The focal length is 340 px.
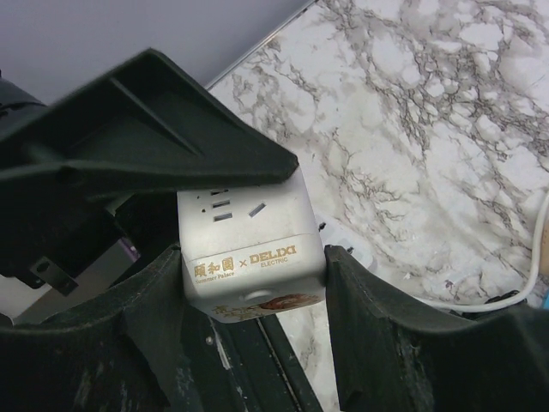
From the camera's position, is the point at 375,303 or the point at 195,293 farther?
the point at 195,293

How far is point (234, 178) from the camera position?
0.128 m

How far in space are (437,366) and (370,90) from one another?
1.677ft

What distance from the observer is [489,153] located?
16.37 inches

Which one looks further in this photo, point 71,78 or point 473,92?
point 71,78

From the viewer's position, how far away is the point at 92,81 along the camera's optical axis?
12.7 cm

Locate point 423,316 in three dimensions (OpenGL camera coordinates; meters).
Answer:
(0.033, -0.024, -0.074)

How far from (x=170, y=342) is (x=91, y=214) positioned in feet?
0.273

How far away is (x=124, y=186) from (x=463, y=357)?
0.116 metres

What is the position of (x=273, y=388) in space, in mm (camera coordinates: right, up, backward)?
(-5, -236, -438)

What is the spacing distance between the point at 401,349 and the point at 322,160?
1.490ft

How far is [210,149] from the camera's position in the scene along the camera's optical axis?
0.434 feet

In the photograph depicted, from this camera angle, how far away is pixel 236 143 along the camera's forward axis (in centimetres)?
13.5

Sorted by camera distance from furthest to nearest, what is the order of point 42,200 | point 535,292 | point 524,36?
point 524,36, point 535,292, point 42,200

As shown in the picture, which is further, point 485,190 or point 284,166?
point 485,190

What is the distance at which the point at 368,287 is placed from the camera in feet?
0.319

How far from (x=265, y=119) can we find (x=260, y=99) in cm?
4.7

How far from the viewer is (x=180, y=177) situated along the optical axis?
0.124 m

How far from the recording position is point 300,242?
130 millimetres

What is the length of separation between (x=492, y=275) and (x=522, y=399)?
0.403 m

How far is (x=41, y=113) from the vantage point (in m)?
0.118

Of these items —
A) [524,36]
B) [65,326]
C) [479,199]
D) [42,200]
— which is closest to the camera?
[65,326]

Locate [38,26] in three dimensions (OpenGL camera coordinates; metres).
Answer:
(-0.358, 0.273, -0.498)
